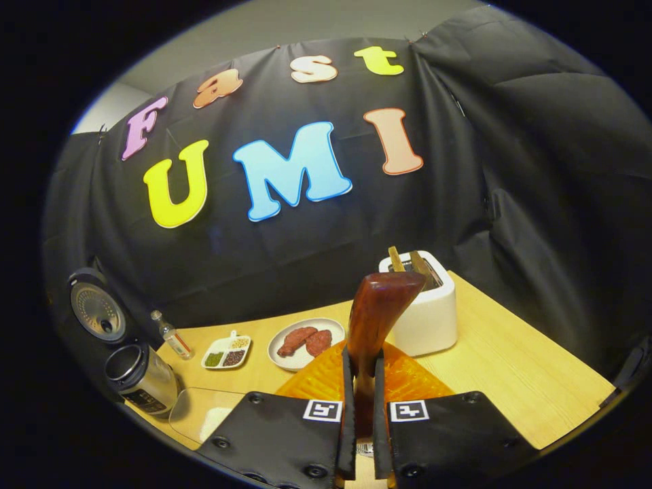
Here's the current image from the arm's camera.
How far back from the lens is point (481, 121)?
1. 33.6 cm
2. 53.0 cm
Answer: 2
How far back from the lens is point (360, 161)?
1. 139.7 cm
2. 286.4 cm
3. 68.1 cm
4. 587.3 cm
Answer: 3
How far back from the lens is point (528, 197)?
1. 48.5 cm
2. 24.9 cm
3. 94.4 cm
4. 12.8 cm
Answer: 1
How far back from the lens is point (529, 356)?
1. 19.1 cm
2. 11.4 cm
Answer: 1
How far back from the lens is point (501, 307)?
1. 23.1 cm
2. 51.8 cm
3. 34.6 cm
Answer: 3
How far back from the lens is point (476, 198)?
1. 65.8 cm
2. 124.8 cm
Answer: 1
